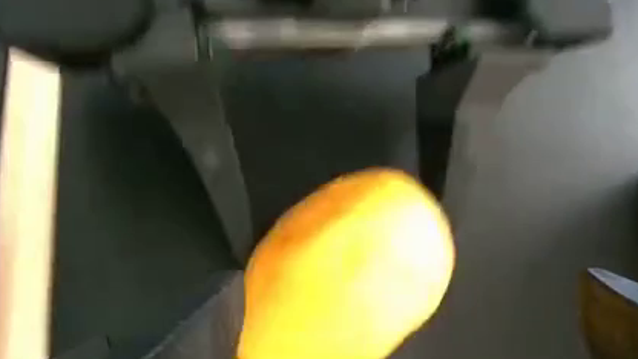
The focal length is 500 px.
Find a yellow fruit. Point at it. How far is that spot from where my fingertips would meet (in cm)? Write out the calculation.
Where the fingertips would meet: at (426, 301), depth ≈ 10.9 cm
Yellow fruit: at (350, 269), depth ≈ 14.5 cm
Ahead = object depth - fingertip depth = 14.5 - 10.9 = 3.6 cm
Right of the fingertips ≈ -1.9 cm
Down from the fingertips ≈ -0.3 cm
Distance = sqrt(ahead^2 + right^2 + down^2) = sqrt(3.6^2 + (-1.9)^2 + (-0.3)^2) = 4.1 cm
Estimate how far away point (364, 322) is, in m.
0.15
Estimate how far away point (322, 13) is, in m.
0.15
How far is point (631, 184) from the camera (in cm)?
25.9
